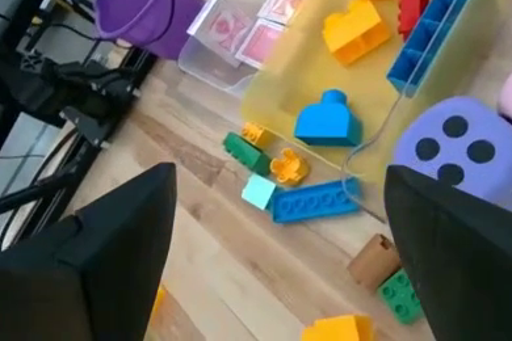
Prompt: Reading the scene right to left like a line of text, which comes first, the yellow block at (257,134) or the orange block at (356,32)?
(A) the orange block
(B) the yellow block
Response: A

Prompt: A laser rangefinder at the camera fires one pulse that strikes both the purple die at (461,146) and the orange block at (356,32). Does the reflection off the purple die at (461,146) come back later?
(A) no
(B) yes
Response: A

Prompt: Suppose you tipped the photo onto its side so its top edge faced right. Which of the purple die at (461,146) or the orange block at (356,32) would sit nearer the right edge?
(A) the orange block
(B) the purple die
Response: A

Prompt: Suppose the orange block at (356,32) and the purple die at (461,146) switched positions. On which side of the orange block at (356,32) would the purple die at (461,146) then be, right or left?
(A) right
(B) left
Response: B

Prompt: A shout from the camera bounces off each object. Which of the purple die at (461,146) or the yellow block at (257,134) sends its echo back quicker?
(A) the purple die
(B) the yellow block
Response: A

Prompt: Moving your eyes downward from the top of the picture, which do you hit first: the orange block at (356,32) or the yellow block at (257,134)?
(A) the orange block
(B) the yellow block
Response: A

